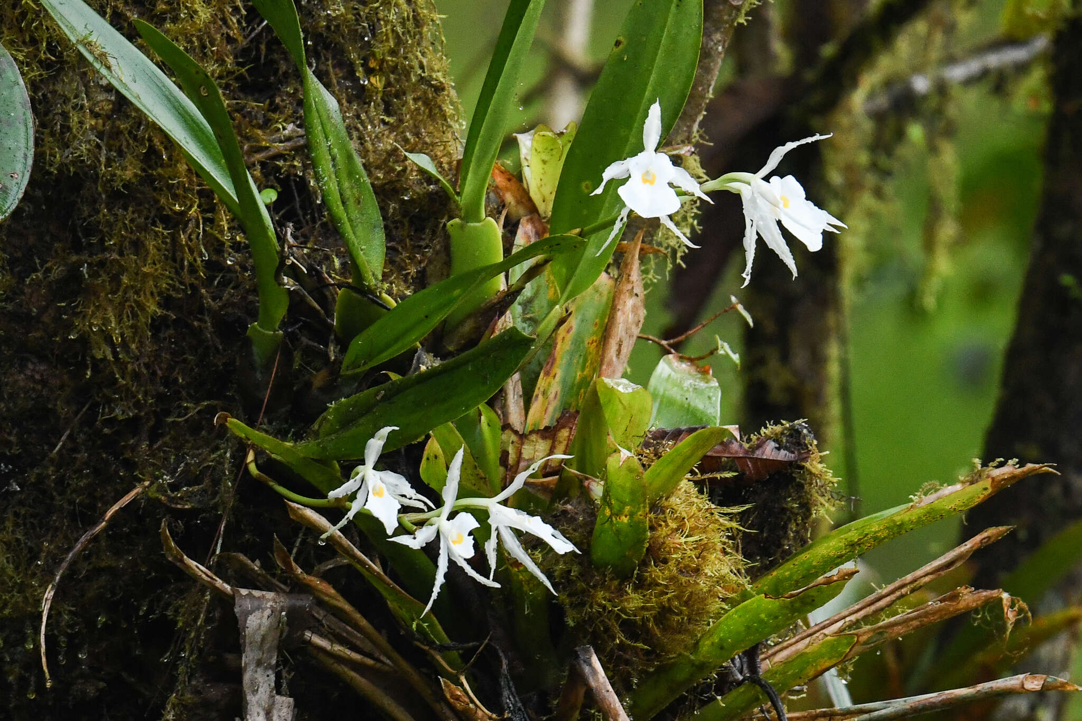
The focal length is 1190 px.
Query: Determine whether the orchid inflorescence seen at <441, 523> is wider than 4 cm.
Result: Yes.
Query: To grasp the thin dry stick seen at <895, 590>, what opening width is needed (cm)?
Result: ~0.8 cm.
Query: Could you tell me how long the green orchid leaf seen at <241, 183> is in the real world (cm)?
Result: ~15.7 cm.
Query: To pick up the shaggy moss clump seen at <654, 589>, how wide is it across (cm)?
Result: ~8.3 cm.
Query: Length of the white orchid flower seen at <449, 533> (cm)?
Result: ~7.1 cm.
Query: Say how far the white orchid flower seen at <449, 533> is from the thin dry stick seen at <895, 590>. (Unit: cm)
Result: ~23.1 cm.
